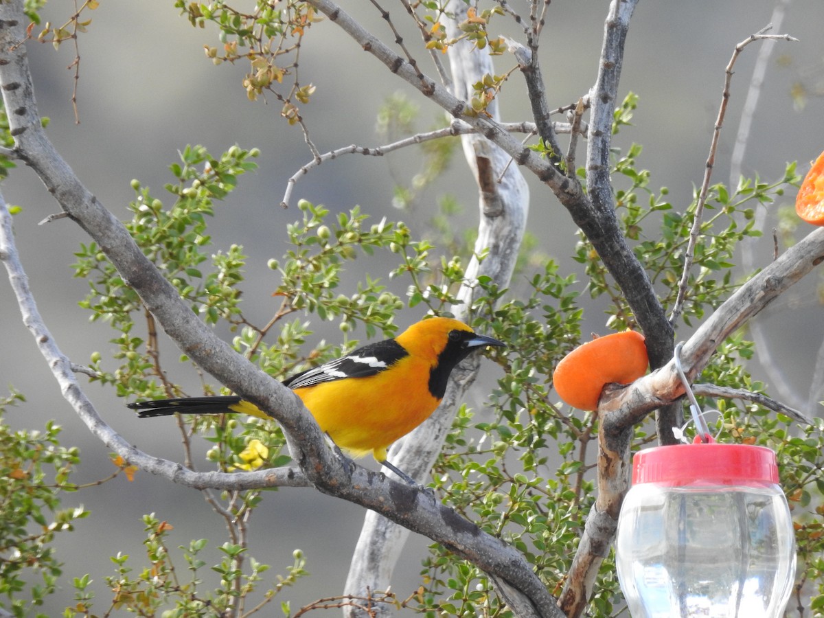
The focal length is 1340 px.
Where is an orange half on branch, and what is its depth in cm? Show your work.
Location: (600, 367)
Opposite edges: (556, 391), (643, 343)
Size in the image = sqrt((643 - 556)^2 + (391 - 343)^2) = 99 px
Real size: about 5.3 cm
Distance = focal length * real size / size in the image = 1340 * 5.3 / 99 = 71.7 cm
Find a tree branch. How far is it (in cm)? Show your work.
Location: (711, 163)
Opposite edges: (671, 324), (761, 29)
Size in the image = sqrt((761 - 671)^2 + (324 - 29)^2) = 308 px
Real size: about 17.0 cm
Distance = focal length * real size / size in the image = 1340 * 17.0 / 308 = 74.0 cm
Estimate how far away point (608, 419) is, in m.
0.707
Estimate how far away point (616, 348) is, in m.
0.721
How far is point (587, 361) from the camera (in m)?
0.709
